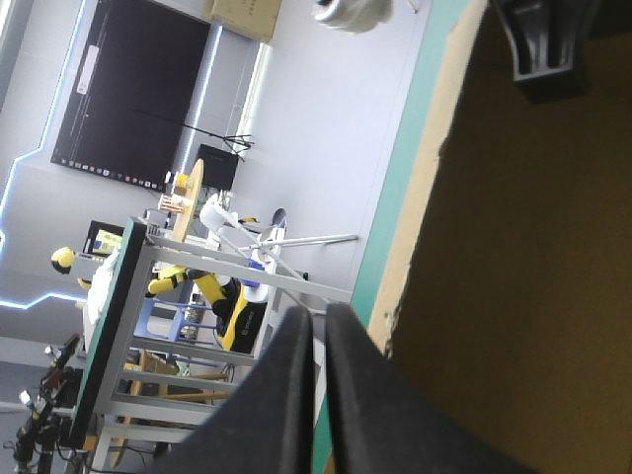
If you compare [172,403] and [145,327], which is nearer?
[172,403]

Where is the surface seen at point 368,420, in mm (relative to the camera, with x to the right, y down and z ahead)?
(8, 30, 70)

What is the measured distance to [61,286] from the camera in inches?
231.89

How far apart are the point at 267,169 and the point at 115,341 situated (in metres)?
3.381

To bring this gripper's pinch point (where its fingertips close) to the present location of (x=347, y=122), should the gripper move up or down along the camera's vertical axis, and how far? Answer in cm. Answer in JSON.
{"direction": "up", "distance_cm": 70.6}

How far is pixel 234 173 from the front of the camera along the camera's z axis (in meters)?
6.335

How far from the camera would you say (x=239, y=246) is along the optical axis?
148.17 inches

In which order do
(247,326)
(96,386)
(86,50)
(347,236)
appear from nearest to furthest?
(96,386)
(347,236)
(247,326)
(86,50)

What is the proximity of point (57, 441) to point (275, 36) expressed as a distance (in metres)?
5.528

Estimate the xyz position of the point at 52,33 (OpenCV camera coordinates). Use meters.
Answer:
(-3.015, -2.096, 5.740)

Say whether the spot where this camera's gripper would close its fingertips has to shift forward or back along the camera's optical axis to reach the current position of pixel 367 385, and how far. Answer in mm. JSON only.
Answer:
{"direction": "back", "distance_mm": 40}

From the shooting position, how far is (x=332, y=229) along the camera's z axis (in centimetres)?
337.8

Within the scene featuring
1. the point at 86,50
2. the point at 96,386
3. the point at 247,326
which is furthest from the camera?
the point at 86,50

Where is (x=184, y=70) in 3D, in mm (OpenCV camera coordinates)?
(-1599, -1783, 6133)

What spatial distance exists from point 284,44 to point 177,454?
6.350 meters

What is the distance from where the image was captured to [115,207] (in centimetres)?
601.7

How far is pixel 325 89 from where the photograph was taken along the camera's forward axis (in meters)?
4.288

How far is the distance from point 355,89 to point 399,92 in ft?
2.411

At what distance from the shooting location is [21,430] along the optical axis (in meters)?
2.132

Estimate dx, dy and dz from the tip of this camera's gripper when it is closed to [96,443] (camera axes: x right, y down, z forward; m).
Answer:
(-0.941, 0.976, 2.029)

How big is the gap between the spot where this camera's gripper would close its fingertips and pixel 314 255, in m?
3.394

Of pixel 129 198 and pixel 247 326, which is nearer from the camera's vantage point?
pixel 247 326

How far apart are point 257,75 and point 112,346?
5010mm

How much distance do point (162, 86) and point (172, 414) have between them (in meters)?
4.883

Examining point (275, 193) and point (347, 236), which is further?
point (275, 193)

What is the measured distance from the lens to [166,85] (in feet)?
19.981

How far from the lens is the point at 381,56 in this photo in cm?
338.1
